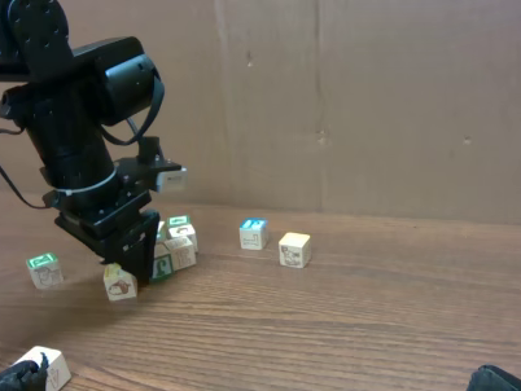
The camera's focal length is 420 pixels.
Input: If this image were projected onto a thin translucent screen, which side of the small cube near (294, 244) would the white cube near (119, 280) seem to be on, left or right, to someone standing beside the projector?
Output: Left
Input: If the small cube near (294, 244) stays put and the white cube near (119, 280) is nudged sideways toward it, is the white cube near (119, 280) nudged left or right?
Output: Right
